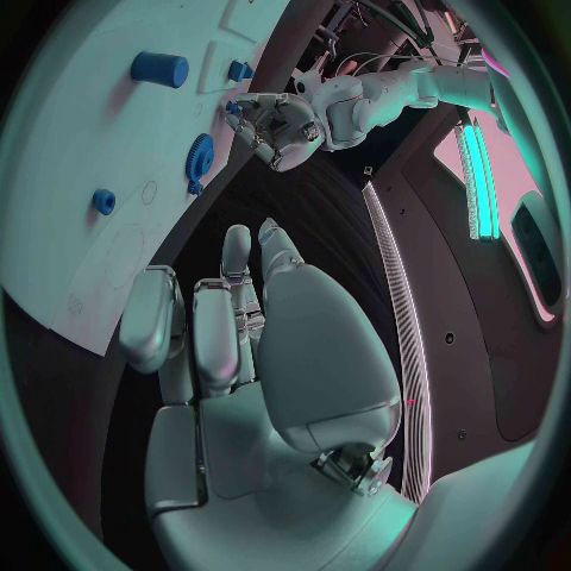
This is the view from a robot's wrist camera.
Operator: Estimate the depth separation of the gear at pixel (200, 156) relative to the surface at (157, 164).
Robot: 66 mm
Operator: Can you tell how far the surface at (347, 269) is from the camera?
Robot: 1207 mm
Operator: From this vantage point, how far off is the surface at (381, 265)?
Robot: 1767 mm
Operator: Depth check: is the surface at (211, 189) in front of the surface at (154, 161) from the camera's point of view? Return a boolean.
Robot: False
Operator: Find the depth of the surface at (327, 220).
Robot: 1306 mm
Operator: Tell me how far into the scene the surface at (320, 168) sits, measured from the camera.
Robot: 1759 mm
Operator: Based on this photo, what's the distance between the surface at (381, 265) and the gear at pixel (200, 156)?
Robot: 2087 mm
